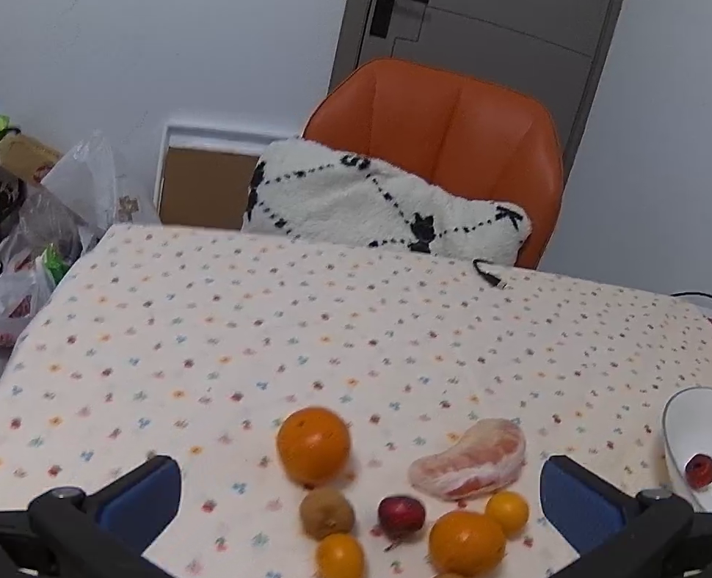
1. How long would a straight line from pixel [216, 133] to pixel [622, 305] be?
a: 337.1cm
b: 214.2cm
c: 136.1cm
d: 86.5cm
c: 136.1cm
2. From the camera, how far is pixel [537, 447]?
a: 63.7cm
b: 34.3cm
b: 34.3cm
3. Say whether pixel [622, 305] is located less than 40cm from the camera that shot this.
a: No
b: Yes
a: No
